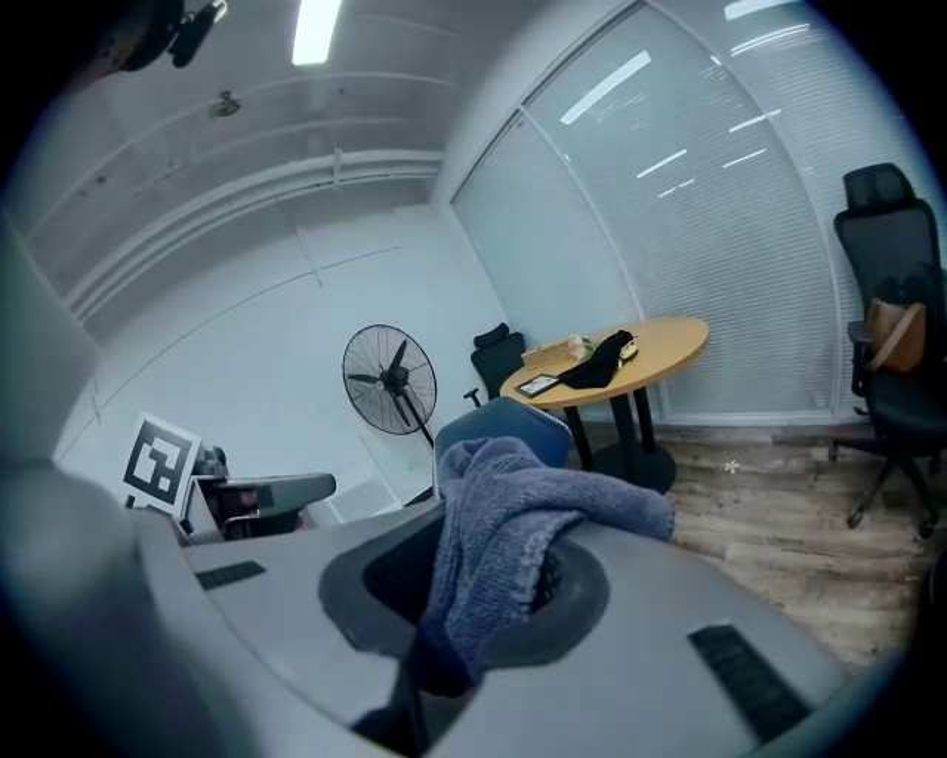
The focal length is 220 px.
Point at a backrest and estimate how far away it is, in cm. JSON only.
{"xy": [497, 356], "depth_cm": 194.6}
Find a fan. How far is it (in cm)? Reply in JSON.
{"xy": [386, 369], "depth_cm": 140.3}
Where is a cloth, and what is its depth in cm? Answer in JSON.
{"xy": [594, 372], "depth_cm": 65.2}
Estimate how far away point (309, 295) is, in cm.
143.4
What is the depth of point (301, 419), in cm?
136.7
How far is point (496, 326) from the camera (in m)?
2.07
